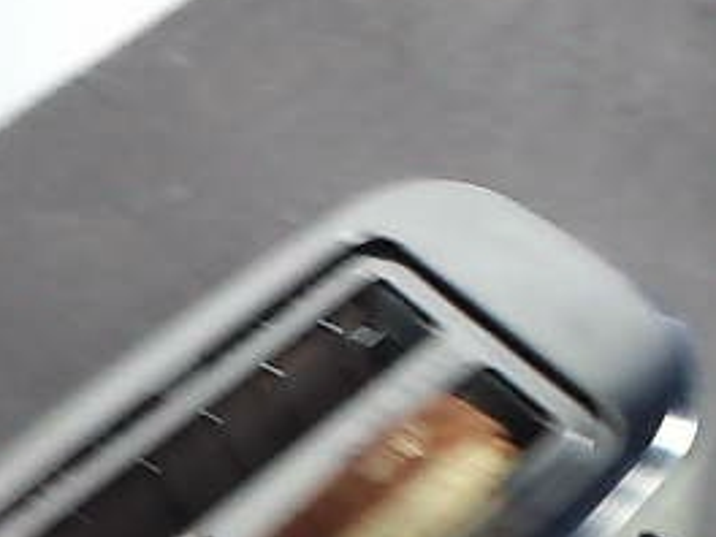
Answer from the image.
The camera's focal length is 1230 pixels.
camera range to the toaster at column 608, row 343 = 0.38 meters
nearer the camera, the spot at column 223, row 63 or the spot at column 527, row 462 = The spot at column 527, row 462
depth to the spot at column 142, row 302 = 0.65 meters
the spot at column 400, row 153 distance to camera = 0.69 meters
greater camera distance (the spot at column 644, row 389, the spot at column 96, row 370) = The spot at column 96, row 370
camera-to-spot at column 329, row 80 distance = 0.74 meters
